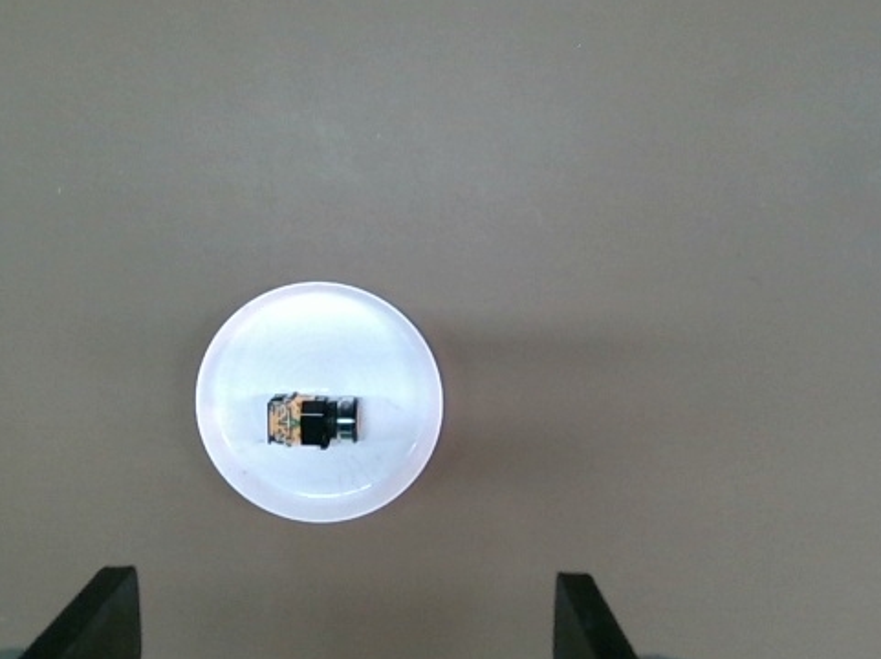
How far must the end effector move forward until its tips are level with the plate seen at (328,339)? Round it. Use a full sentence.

The fingertips would draw even with the plate after a forward move of 15 in.

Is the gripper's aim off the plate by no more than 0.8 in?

No.

